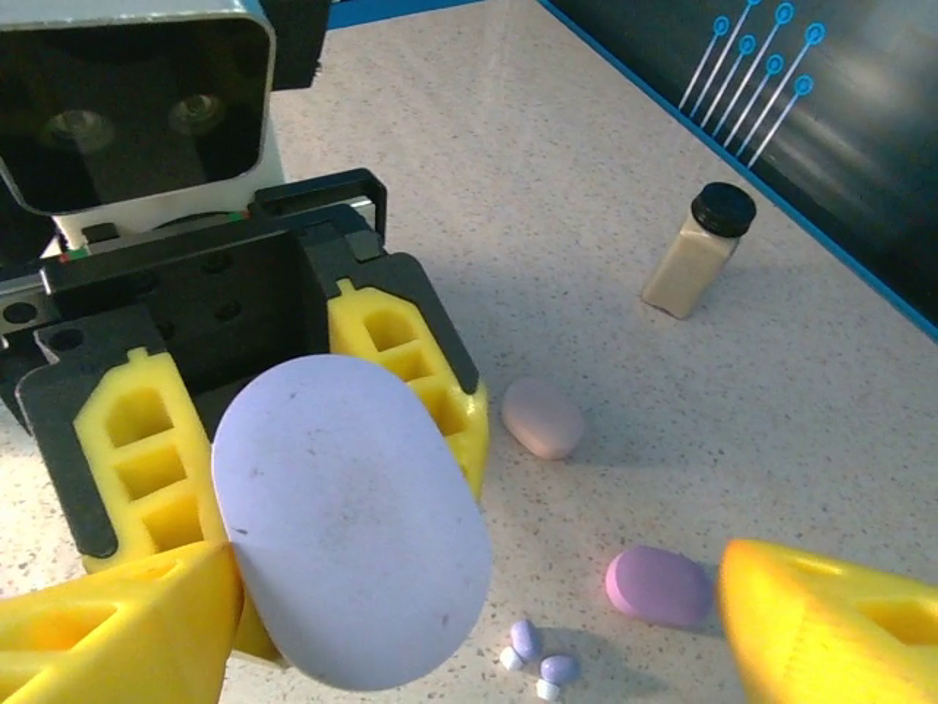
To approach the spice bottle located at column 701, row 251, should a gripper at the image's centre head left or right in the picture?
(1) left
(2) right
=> (2) right
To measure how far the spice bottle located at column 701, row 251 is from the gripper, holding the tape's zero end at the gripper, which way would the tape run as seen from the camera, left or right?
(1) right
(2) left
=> (1) right
